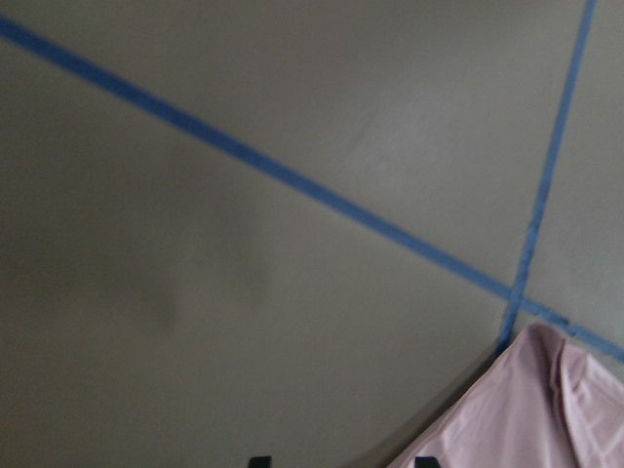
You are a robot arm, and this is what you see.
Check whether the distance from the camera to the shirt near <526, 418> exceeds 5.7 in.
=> Yes
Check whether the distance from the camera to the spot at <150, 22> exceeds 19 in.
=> No
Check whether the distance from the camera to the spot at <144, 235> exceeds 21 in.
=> No
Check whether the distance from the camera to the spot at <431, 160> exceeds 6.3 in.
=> Yes
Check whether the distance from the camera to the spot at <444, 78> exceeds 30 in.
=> No
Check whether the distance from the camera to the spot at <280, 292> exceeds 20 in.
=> No
